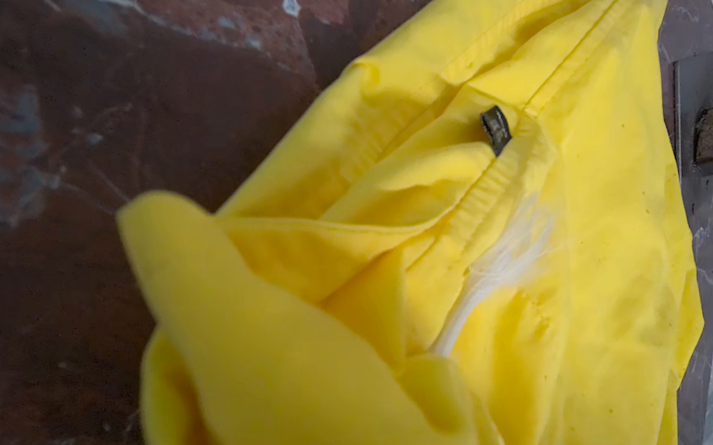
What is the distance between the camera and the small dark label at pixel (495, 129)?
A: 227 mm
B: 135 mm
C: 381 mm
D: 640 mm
B: 135 mm
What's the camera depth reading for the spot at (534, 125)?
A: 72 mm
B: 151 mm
B: 151 mm
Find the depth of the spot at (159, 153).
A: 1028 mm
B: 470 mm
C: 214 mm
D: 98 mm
D: 98 mm
